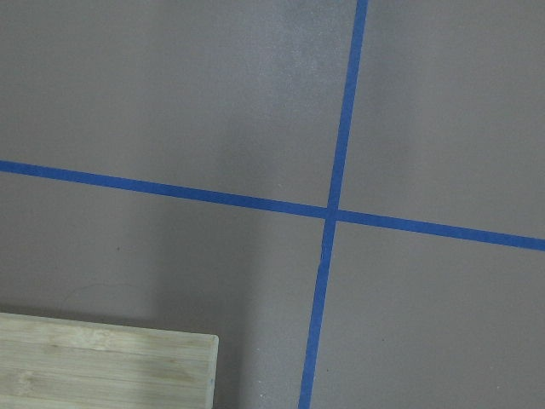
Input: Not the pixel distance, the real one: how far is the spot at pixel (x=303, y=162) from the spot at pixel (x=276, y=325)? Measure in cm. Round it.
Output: 15cm.
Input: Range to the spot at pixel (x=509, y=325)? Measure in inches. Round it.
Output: 14in.
